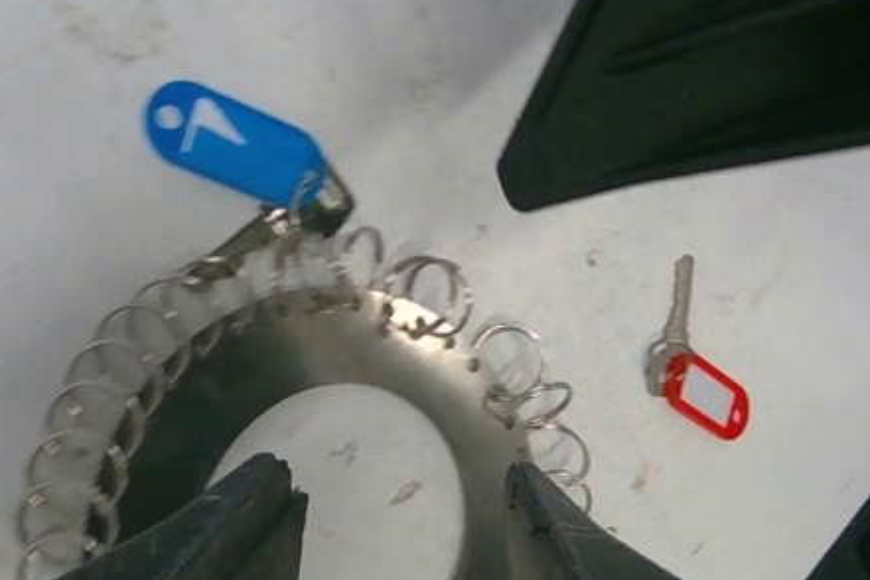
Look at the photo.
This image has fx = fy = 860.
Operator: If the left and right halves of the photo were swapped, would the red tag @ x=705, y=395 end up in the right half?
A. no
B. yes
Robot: A
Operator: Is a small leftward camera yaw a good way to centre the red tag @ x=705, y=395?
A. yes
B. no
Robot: B
